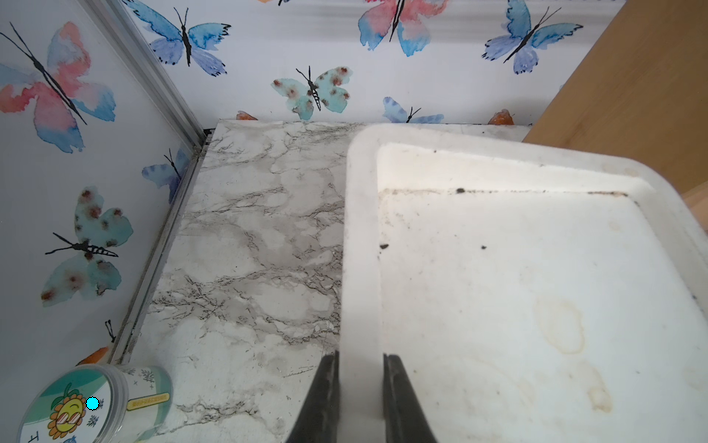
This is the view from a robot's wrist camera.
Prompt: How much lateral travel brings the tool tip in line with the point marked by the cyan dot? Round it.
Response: 0.25 m left.

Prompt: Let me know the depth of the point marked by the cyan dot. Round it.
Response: 0.23 m.

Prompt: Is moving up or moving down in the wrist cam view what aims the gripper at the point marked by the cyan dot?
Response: Down.

